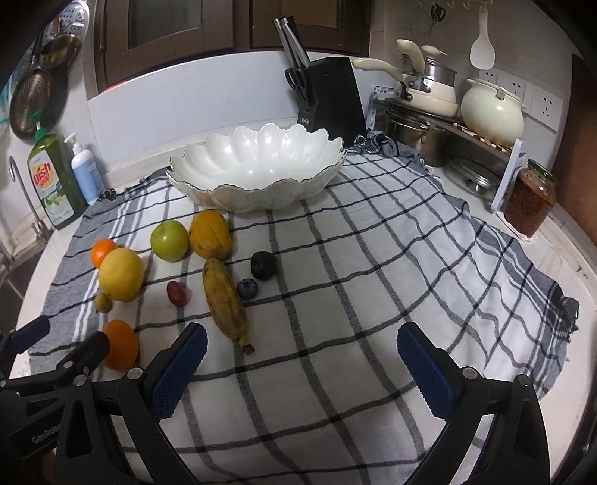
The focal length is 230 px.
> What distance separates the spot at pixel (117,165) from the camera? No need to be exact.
16 inches
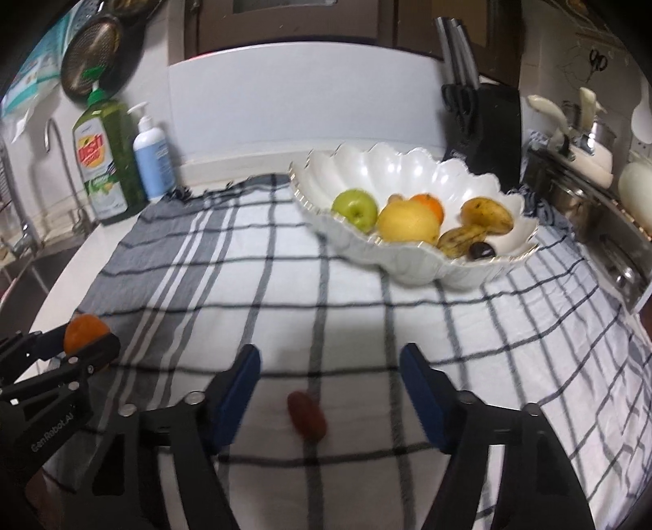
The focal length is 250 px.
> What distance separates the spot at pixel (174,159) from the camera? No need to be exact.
15 inches
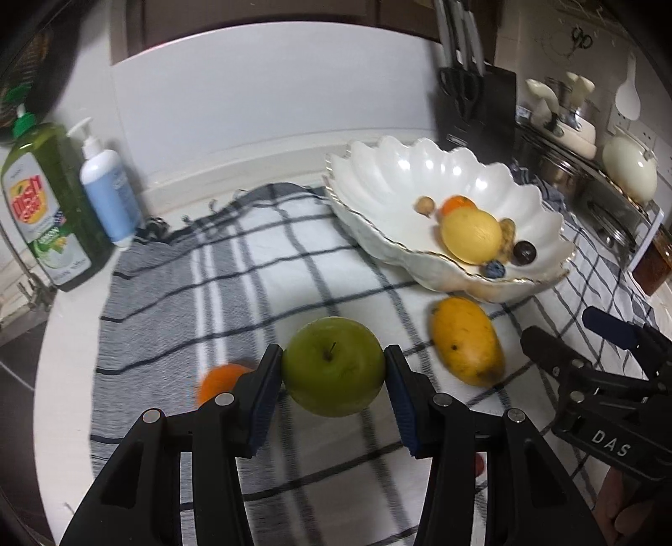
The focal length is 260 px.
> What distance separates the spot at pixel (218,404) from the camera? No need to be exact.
3 inches
